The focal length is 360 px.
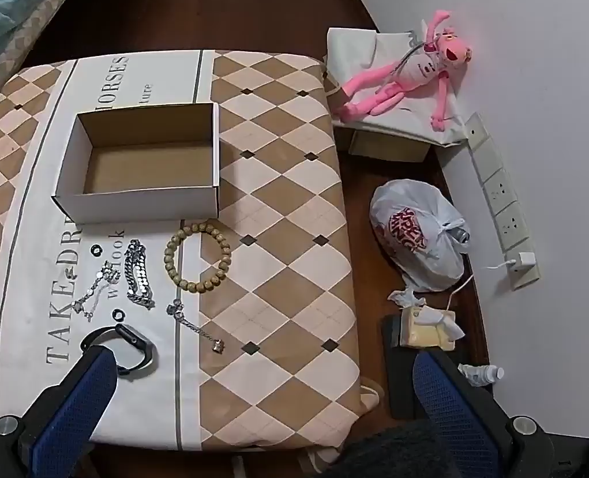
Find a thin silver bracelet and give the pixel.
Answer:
(94, 289)

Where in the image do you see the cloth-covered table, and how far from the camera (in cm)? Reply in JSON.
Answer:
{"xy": [284, 224], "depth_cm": 41.6}

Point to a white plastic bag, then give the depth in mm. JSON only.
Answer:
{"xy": [420, 233], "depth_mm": 756}

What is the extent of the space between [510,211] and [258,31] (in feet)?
3.725

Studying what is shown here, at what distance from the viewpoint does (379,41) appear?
980mm

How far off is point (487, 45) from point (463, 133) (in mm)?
250

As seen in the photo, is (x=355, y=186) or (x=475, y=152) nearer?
(x=475, y=152)

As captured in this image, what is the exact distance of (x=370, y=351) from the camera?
0.812 metres

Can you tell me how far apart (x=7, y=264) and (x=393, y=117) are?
0.896 meters

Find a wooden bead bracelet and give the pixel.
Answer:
[198,258]

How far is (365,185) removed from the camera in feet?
3.269

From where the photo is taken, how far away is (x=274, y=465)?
657 millimetres

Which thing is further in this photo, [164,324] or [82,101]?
[82,101]

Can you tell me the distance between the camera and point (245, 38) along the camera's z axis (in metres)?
1.224

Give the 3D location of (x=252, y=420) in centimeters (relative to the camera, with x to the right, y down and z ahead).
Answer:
(-3.9, 18.2, 32.3)

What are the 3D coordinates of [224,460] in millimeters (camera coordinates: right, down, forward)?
(-141, 475, 643)

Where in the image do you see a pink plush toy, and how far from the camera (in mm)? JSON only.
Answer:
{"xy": [405, 80], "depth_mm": 881}

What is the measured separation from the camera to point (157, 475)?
59.9 centimetres

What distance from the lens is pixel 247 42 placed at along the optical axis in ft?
3.985

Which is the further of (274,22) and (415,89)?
(274,22)

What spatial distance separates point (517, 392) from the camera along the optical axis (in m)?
0.657

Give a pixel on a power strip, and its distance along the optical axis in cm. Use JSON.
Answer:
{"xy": [503, 201], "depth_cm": 73.0}

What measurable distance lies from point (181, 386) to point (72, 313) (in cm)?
14.6
